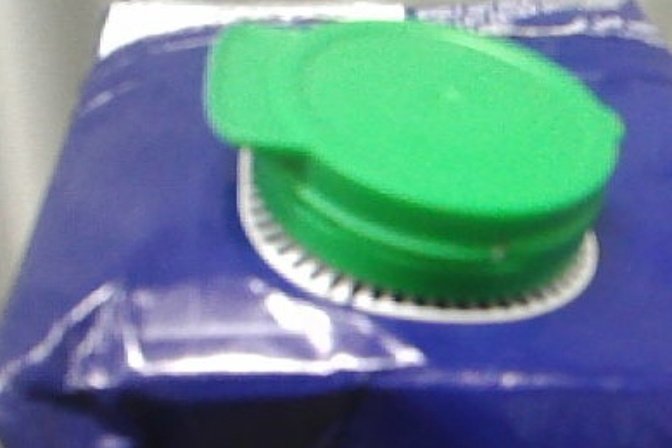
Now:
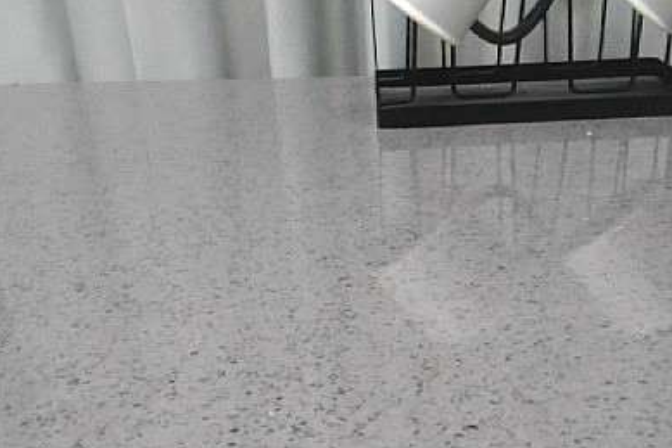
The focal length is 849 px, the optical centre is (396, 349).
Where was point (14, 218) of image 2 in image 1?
out of view
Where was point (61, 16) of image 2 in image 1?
out of view
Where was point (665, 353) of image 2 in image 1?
out of view
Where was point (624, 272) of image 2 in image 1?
out of view
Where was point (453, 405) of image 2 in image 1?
out of view
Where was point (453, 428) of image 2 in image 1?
out of view
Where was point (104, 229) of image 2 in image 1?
out of view
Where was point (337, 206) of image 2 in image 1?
out of view
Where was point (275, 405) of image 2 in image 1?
out of view
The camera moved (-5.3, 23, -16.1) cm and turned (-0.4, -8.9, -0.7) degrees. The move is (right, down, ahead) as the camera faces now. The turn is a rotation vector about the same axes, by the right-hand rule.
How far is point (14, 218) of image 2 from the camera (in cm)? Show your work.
In image 1: out of view, so can't triangulate
Estimated depth ~ 43.8 cm
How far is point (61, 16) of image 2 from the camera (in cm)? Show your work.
In image 1: out of view, so can't triangulate
Estimated depth ~ 72.8 cm
